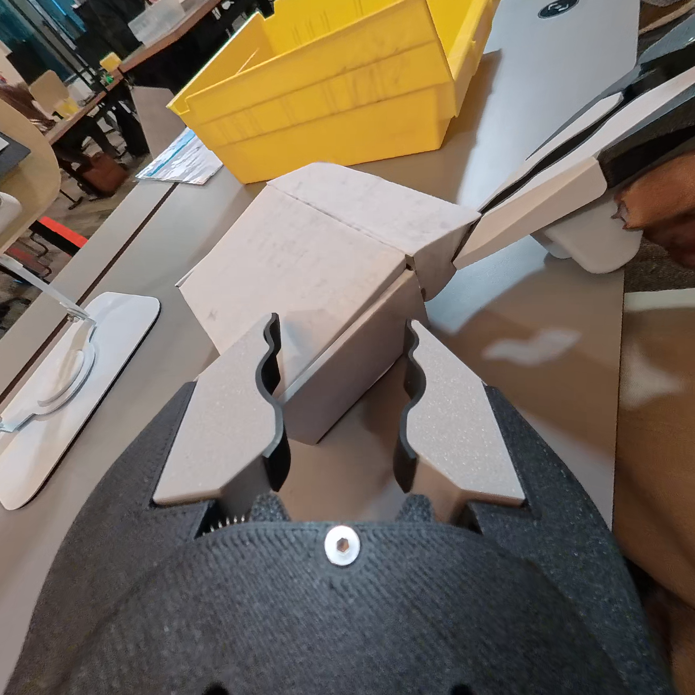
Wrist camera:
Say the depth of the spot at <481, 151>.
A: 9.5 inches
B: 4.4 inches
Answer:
A
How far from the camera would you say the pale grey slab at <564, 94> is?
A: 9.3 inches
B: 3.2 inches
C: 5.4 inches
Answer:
A
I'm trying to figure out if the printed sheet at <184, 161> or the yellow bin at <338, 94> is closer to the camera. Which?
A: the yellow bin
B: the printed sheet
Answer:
A
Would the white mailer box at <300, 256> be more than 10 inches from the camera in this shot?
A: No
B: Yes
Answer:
A
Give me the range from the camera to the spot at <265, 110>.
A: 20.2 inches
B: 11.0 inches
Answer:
B
